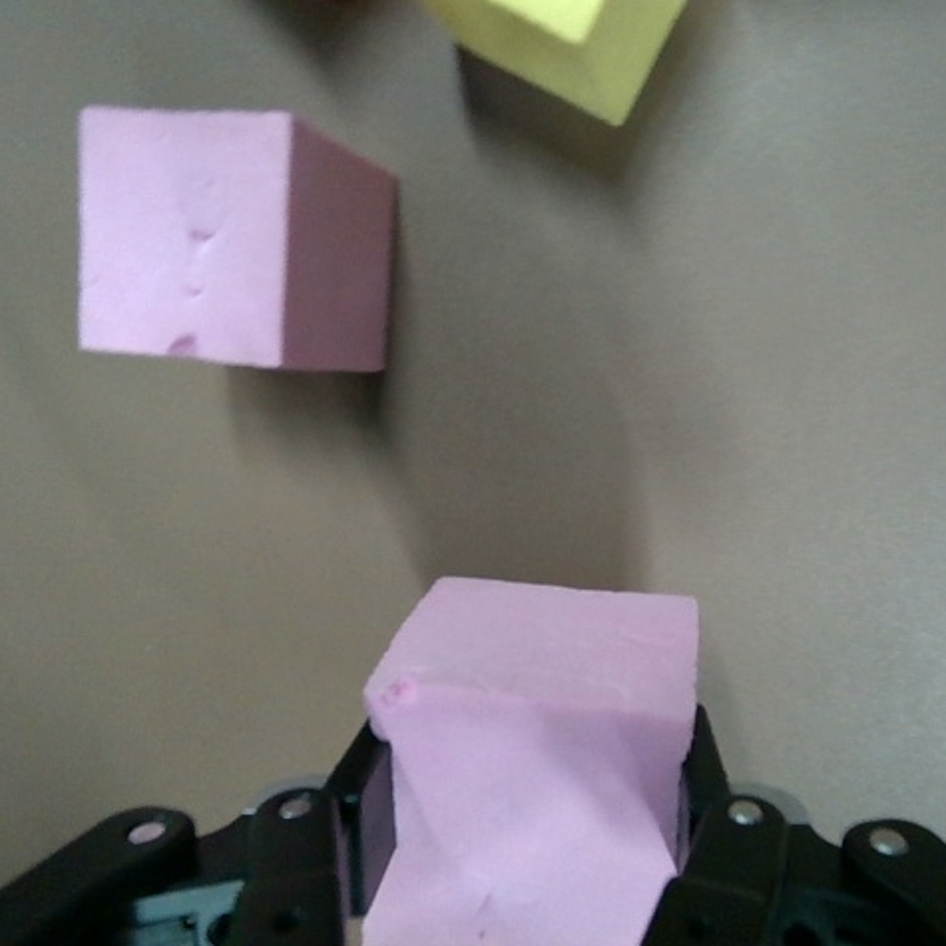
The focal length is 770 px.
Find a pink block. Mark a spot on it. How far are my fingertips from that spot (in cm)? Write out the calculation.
Where the fingertips would meet: pixel (541, 768), depth ≈ 16.4 cm
Pink block: pixel (236, 234), depth ≈ 19.0 cm
Ahead = object depth - fingertip depth = 19.0 - 16.4 = 2.6 cm
Right of the fingertips ≈ -7.7 cm
Down from the fingertips ≈ -12.3 cm
Total distance = sqrt(ahead^2 + right^2 + down^2) = sqrt(2.6^2 + (-7.7)^2 + (-12.3)^2) = 14.7 cm
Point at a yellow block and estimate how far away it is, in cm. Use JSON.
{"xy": [586, 44], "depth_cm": 17.1}
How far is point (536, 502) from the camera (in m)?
0.247
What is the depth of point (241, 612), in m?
0.273
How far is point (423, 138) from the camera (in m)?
0.238
